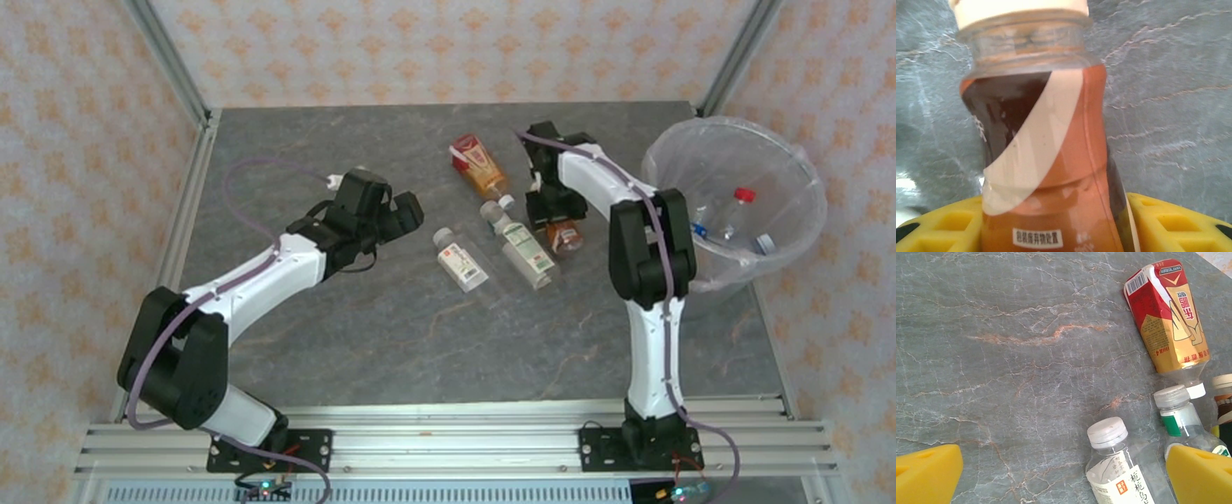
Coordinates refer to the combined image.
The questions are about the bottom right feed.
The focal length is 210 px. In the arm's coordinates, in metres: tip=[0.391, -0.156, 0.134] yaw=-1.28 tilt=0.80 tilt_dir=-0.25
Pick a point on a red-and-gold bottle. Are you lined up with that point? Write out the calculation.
Red-and-gold bottle: at (1169, 315)
Where the gripper would land, going straight down: (1007, 438)
Gap right in the picture ≈ 0.177 m
Gap up in the picture ≈ 0.140 m
Picture right, in the arm's axes = (cos(yaw), sin(yaw)) = (cos(-1.28), sin(-1.28)) = (0.287, -0.958)
Picture up, in the arm's axes = (-sin(yaw), cos(yaw)) = (0.958, 0.287)
Move = gap right × picture right + gap up × picture up = 0.177 × (0.287, -0.958) + 0.140 × (0.958, 0.287) = (0.185, -0.129) m
New position = tip + move = (0.391, -0.156) + (0.185, -0.129) = (0.576, -0.285) m
Distance to move = √(0.185² + (-0.129)²) = 0.226 m
Lined up (within 0.02 m)? 0.226 ≥ 0.02, so no
